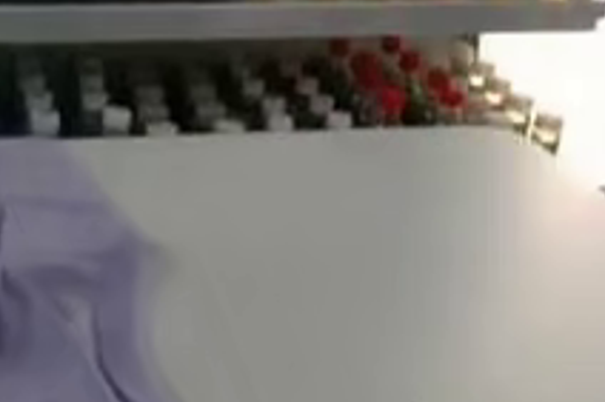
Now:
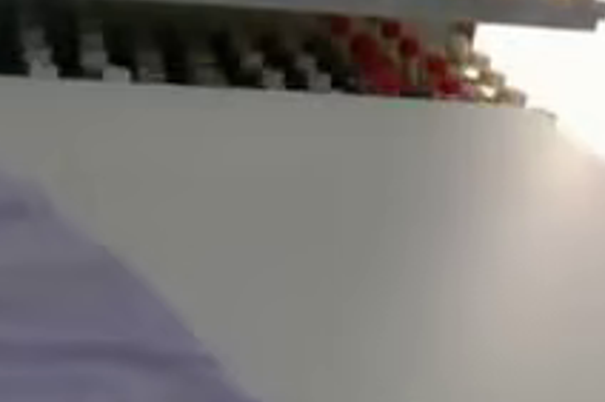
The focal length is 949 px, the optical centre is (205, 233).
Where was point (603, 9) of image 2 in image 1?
[602, 8]
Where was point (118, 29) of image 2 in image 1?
[118, 67]
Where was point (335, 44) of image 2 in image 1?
[336, 65]
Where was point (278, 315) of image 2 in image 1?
[243, 365]
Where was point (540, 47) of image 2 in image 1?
[543, 50]
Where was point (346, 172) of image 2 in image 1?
[320, 209]
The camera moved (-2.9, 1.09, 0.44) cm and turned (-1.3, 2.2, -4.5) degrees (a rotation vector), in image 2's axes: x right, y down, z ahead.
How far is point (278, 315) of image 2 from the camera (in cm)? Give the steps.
Same point in image 1: (243, 365)
Lens distortion: small
Without the rotation = (243, 365) rotated by (1.3, -2.2, 4.5) degrees = (197, 344)
Shift in x = 197 - 278 = -81 px
Pixels from centre = 197 - 205 = -8 px
Depth = (focal length * move right - pixels from centre * move ahead) / shift = (949 * (-2.9) - (-8) * 0.44) / (-81) = (-2752.1 - (-3.52)) / (-81) = -2748.58 / (-81) = 33.9 cm
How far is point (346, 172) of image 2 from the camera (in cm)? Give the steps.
Same point in image 1: (320, 209)
Lens distortion: small
Without the rotation = (320, 209) rotated by (1.3, -2.2, 4.5) degrees = (286, 195)
Shift in x = 286 - 346 = -60 px
Pixels from centre = 286 - 205 = 81 px
Depth = (focal length * move right - pixels from centre * move ahead) / shift = (949 * (-2.9) - 81 * 0.44) / (-60) = (-2752.1 - 35.64) / (-60) = -2787.74 / (-60) = 46.5 cm
